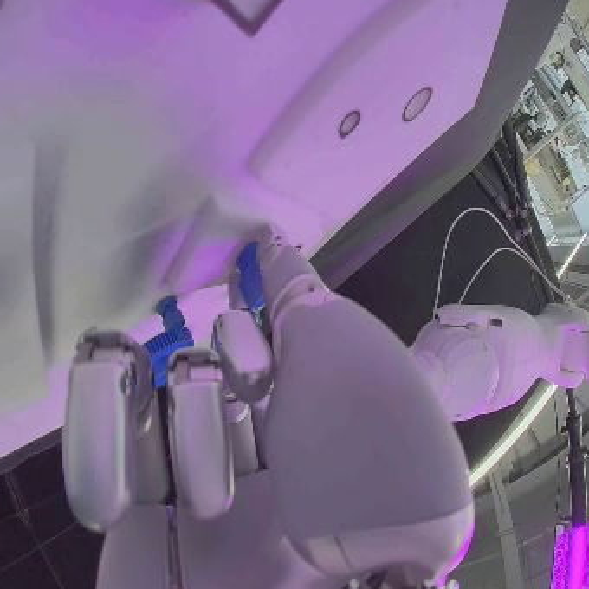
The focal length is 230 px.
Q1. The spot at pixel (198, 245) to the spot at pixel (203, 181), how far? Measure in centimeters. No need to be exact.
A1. About 3 cm

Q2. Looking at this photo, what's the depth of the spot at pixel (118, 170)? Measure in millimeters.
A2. About 57 mm

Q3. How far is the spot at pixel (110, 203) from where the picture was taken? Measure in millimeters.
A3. About 62 mm

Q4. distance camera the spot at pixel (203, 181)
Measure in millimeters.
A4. About 86 mm

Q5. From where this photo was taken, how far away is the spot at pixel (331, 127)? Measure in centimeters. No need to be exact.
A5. About 9 cm

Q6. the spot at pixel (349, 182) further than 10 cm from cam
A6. Yes

